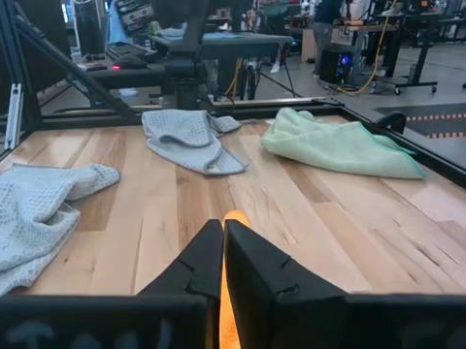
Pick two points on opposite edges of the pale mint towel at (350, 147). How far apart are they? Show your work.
Real size: about 23.8 cm
Endpoints: (268, 130), (413, 160)
Size in the image = sqrt((413 - 268)^2 + (160 - 130)^2) = 148 px
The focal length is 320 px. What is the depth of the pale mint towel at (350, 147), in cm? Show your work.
Distance = focal length * real size / size in the image = 320 * 23.8 / 148 = 51.5 cm
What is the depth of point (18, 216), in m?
0.403
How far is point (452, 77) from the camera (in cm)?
440.3
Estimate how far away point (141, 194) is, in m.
0.451
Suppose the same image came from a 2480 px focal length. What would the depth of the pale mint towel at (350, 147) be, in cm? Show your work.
Distance = focal length * real size / size in the image = 2480 * 23.8 / 148 = 398.8 cm
